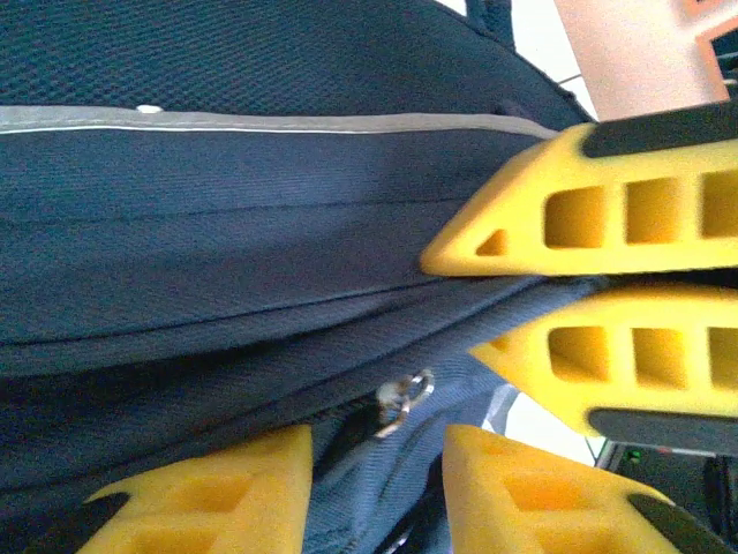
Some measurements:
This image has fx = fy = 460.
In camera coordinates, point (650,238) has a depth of 0.080 metres.
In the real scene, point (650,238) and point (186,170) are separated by 0.086 metres, point to point.
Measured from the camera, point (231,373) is 0.077 metres away.
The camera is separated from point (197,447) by 0.074 metres.
